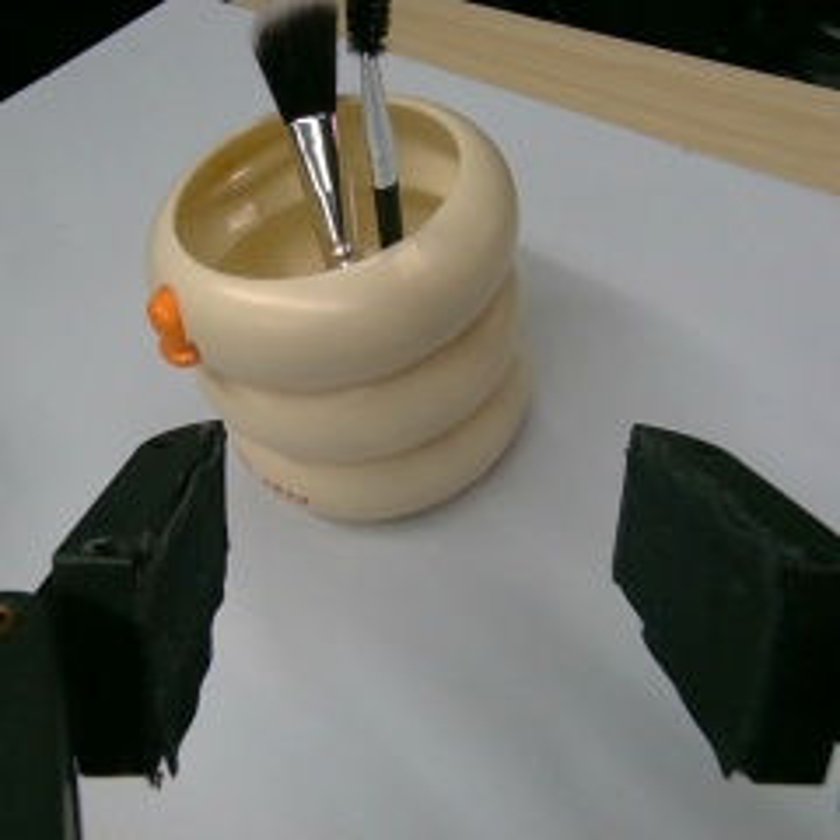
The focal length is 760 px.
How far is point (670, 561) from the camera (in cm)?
8.7
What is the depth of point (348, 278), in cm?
17.9
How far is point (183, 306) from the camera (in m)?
0.191
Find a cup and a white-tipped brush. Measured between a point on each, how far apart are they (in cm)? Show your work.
Cup: pixel (358, 358), depth ≈ 18.6 cm
White-tipped brush: pixel (295, 54), depth ≈ 20.8 cm
Offset across the image ≈ 8.7 cm
Depth offset = 20.8 - 18.6 = 2.2 cm
Straight-line distance = sqrt(offset across the image^2 + depth offset^2) = sqrt(8.7^2 + 2.2^2) = 9.0 cm
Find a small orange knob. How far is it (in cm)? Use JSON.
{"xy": [176, 351], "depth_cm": 19.9}
